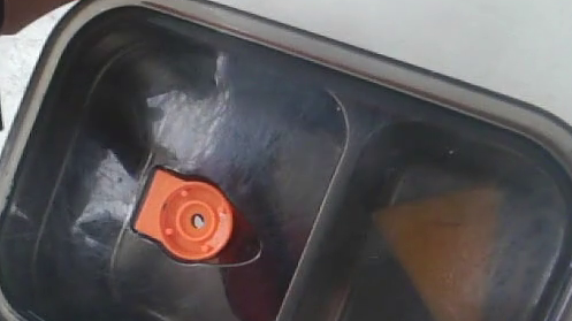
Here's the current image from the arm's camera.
Seen from the camera, of the sausage and the valve the further one is the sausage.
The lid appears at a camera distance of 280 mm.
The distance from the cheese near (454,253) to the lid near (269,190) is 91 mm.
